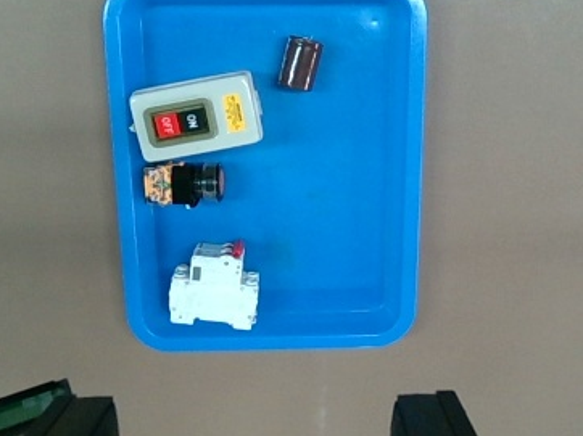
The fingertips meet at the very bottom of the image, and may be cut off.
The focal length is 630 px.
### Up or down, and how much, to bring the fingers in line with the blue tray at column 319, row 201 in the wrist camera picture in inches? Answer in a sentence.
To bring the jaws onto the blue tray at column 319, row 201 vertically in the wrist view, the gripper should travel 0.7 inches up.

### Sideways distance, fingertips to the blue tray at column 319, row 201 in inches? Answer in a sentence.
The left/right gap between the gripper fingers and the blue tray at column 319, row 201 measures 1.3 inches to the right.

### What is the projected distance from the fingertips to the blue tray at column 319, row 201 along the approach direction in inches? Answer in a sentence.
For the fingertips to be even with the blue tray at column 319, row 201, the arm must advance 16.3 inches.

